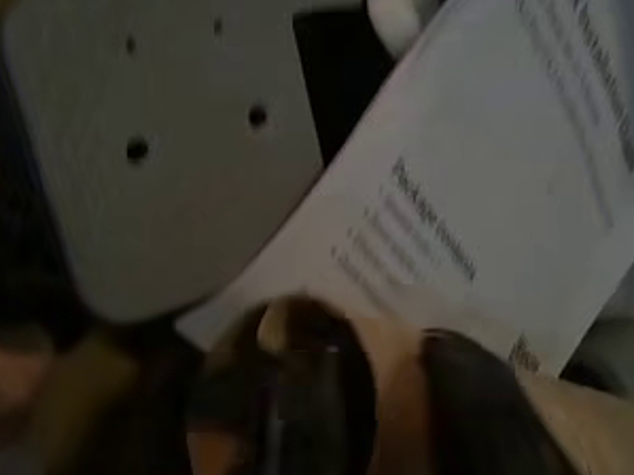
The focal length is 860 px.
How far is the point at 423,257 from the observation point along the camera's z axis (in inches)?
5.32

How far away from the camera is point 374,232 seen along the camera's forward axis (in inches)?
5.07

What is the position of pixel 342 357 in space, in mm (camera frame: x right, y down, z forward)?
(3, 14, 104)

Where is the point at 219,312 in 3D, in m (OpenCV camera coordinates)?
(-0.014, 0.010, 0.120)

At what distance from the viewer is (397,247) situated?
132 millimetres

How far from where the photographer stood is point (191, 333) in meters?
0.119

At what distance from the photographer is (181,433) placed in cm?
11.6

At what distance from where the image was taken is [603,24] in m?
0.156

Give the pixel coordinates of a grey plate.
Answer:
(162, 121)

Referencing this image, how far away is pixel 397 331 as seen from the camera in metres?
0.105

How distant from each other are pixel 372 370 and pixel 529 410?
0.019 m

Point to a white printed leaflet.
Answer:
[524, 164]

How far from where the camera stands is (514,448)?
0.082 m
